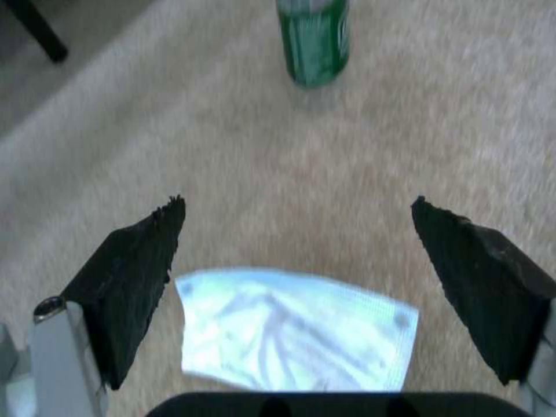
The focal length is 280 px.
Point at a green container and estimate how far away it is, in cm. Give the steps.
Location: (314, 40)
Endpoints: (283, 44), (348, 43)
Size in pixels = √((348 - 283)² + (44 - 43)²) = 65 px
Physical size ≈ 5.7 cm
Distance = focal length × physical size / size in pixels = 280 × 5.7 / 65 = 24.6 cm
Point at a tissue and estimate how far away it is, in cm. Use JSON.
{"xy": [295, 330], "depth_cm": 19.7}
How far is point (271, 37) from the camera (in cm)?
32.6
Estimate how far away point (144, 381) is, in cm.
21.9
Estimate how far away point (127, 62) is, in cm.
37.1
